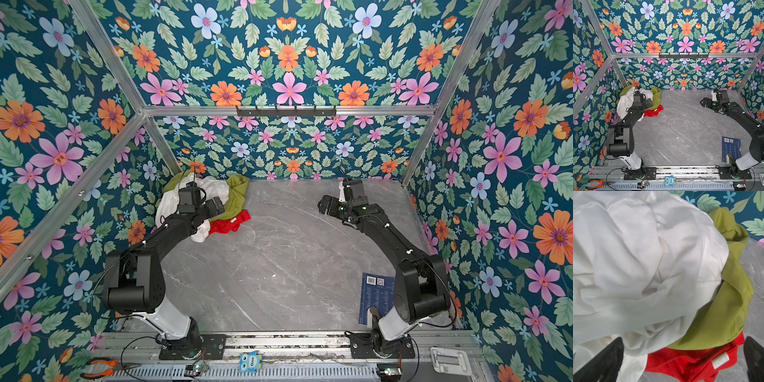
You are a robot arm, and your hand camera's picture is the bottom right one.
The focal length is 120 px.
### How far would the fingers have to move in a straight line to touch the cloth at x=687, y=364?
105 millimeters

